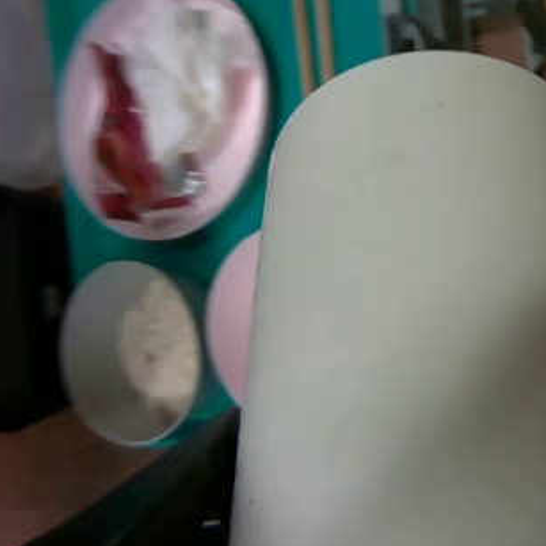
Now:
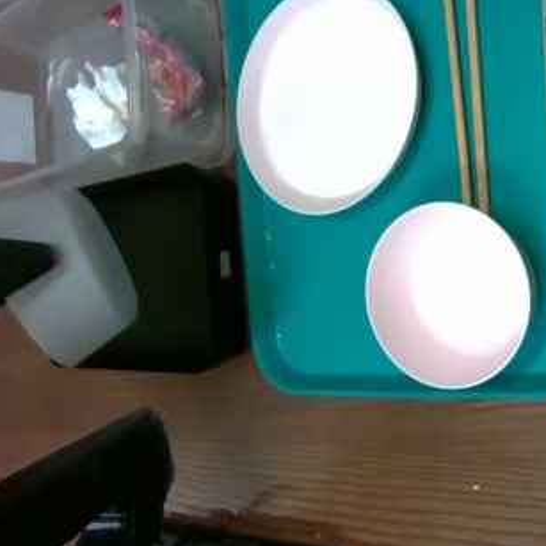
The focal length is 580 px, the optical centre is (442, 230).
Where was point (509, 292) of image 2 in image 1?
hidden
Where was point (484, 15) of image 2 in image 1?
[337, 17]
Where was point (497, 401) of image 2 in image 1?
hidden
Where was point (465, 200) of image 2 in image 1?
hidden
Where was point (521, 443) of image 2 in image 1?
hidden
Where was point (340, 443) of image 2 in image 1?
hidden
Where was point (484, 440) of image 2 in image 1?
hidden
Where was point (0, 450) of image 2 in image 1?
out of view
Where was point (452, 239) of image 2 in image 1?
hidden
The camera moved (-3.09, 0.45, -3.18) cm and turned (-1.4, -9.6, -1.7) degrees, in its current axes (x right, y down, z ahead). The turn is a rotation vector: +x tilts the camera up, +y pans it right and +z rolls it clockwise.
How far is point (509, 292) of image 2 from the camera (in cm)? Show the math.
In image 1: hidden, so can't triangulate
Estimated depth ≈ 38.5 cm
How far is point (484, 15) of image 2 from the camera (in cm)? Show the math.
In image 1: (337, 17)
Lens distortion: small
Without the rotation = (337, 17) rotated by (1.4, 9.6, 1.7) degrees = (441, 3)
Disparity in x = 441 − 484 = -43 px
Pixels from centre = 441 − 442 = -1 px
Depth = (focal length × move right − pixels from centre × move ahead) ÷ disparity = (580 × (-3.09) − (-1) × (-3.18)) ÷ (-43) = (-1792.2 − 3.18) ÷ (-43) = -1795.38 ÷ (-43) = 41.8 cm
